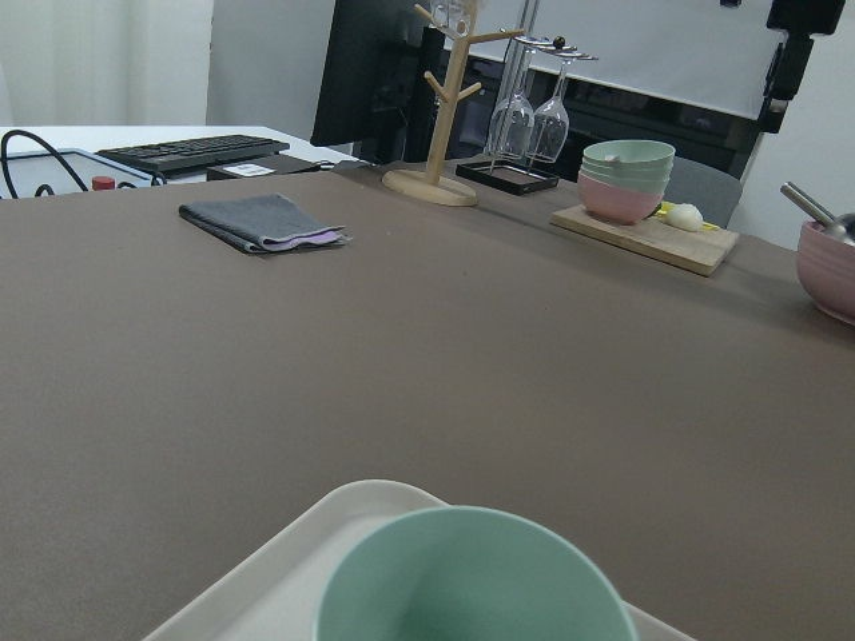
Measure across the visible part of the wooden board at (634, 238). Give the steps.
Actual span ≈ 24.4 cm
Opposite edges: (564, 227), (726, 254)
Apparent span = √((726 − 564)² + (254 − 227)²) = 164 px
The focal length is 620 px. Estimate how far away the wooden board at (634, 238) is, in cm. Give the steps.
Depth = focal length × actual span / apparent span = 620 × 24.4 / 164 = 92.2 cm
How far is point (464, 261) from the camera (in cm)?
68.3
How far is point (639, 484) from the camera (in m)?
0.36
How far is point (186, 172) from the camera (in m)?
1.16
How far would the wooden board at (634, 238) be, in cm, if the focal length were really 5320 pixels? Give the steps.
Depth = focal length × actual span / apparent span = 5320 × 24.4 / 164 = 791.5 cm
